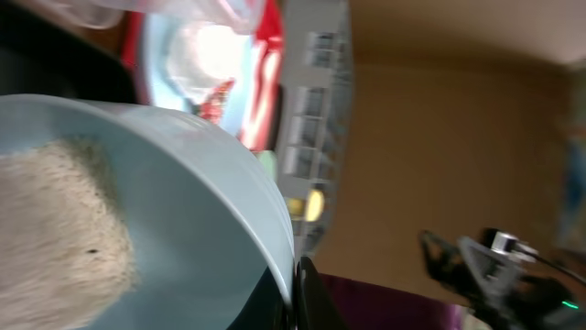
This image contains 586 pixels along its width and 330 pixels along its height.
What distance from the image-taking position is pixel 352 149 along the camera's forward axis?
3.523ft

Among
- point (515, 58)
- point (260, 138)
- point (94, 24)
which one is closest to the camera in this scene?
point (94, 24)

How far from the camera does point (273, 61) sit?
18.40 inches

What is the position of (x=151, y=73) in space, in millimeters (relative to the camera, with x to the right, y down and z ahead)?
(-111, -72, 231)

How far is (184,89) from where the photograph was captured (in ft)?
0.90

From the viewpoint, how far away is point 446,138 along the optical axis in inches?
39.71

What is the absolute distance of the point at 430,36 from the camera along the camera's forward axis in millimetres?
828

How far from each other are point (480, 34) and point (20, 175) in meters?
0.97

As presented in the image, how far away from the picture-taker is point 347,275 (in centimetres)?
106.7

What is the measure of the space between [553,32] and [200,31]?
2.870 ft

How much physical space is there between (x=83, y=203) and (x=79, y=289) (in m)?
0.04

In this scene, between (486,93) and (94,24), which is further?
(486,93)

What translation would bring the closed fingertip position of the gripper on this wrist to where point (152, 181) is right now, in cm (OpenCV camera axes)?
(-5.7, -2.7, 2.5)

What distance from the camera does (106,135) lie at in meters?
0.11

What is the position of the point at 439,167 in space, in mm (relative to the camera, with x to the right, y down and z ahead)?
(495, 4, 1011)

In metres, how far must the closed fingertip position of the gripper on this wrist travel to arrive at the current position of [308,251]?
0.58

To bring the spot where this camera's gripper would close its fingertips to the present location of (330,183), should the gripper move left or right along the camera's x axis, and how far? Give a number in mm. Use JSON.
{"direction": "right", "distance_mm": 118}

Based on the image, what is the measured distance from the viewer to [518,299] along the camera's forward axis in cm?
44.5

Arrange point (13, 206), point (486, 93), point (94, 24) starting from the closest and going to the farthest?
point (13, 206), point (94, 24), point (486, 93)

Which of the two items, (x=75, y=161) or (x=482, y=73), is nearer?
(x=75, y=161)

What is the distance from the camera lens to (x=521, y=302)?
445mm

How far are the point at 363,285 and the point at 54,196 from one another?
3.810 feet

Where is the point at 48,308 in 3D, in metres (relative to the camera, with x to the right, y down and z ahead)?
(-0.094, 0.055, 0.113)

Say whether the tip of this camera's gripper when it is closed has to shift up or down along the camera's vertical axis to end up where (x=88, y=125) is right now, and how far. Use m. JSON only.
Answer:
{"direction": "up", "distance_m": 0.048}

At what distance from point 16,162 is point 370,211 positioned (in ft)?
3.40

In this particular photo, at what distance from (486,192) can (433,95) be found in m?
0.37

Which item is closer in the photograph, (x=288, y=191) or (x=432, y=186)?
(x=288, y=191)
